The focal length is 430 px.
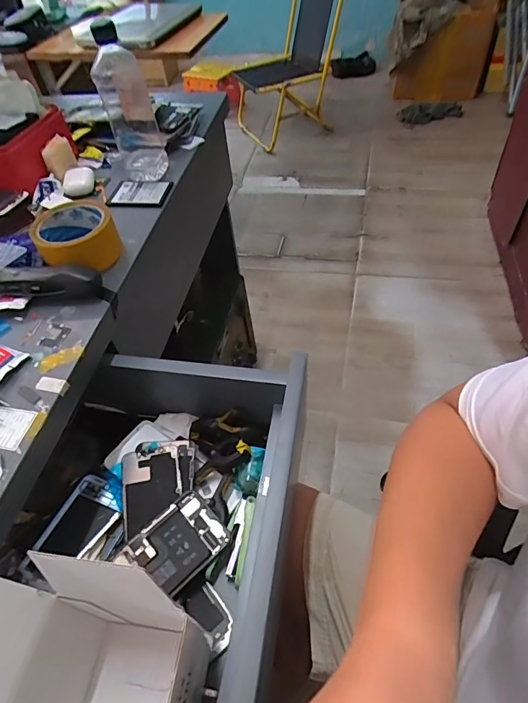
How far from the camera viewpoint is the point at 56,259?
51.7cm

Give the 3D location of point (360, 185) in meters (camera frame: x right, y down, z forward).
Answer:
(0.458, -0.791, 2.036)

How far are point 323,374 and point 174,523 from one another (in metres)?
0.88

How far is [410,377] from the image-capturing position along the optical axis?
1269 mm

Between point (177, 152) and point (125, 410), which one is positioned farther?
point (177, 152)

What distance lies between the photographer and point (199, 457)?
544 millimetres

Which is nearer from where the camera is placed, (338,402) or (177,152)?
(177,152)

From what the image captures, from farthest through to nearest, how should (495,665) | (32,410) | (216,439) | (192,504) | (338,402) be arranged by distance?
(338,402), (216,439), (192,504), (32,410), (495,665)

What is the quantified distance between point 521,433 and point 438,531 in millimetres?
100

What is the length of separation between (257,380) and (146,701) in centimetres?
30.4

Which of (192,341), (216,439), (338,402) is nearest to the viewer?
(216,439)

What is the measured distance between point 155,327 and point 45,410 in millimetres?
555

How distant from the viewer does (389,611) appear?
23.1cm

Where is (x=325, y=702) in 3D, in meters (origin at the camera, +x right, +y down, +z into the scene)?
(0.029, 0.165, 0.201)

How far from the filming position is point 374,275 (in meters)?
1.55

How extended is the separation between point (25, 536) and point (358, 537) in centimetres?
37.5

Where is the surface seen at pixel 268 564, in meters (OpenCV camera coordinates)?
(0.004, 0.200, 0.401)

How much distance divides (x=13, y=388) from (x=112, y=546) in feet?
0.67

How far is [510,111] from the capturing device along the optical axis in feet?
7.35

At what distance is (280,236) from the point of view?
1781mm

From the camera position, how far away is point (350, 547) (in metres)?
0.48

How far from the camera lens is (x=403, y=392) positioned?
124.1 cm

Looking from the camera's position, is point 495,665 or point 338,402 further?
point 338,402
